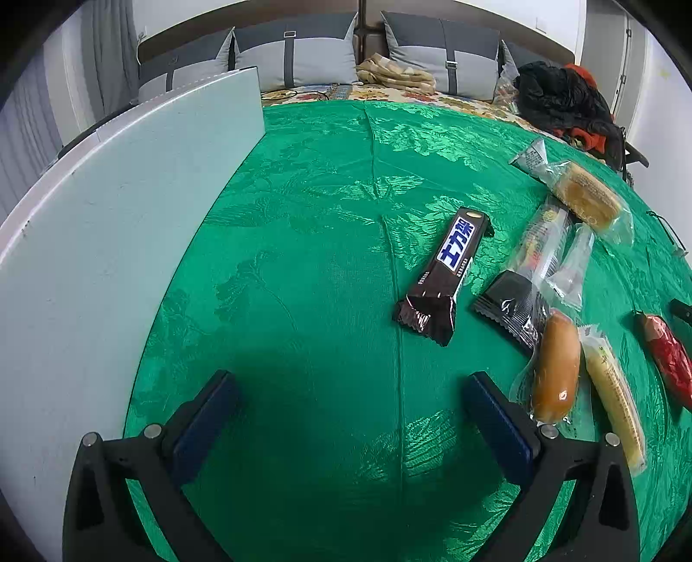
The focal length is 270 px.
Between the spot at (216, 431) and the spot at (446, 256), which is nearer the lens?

Going with the spot at (216, 431).

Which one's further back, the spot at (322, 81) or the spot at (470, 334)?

I think the spot at (322, 81).

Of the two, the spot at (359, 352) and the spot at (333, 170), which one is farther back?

The spot at (333, 170), by depth.

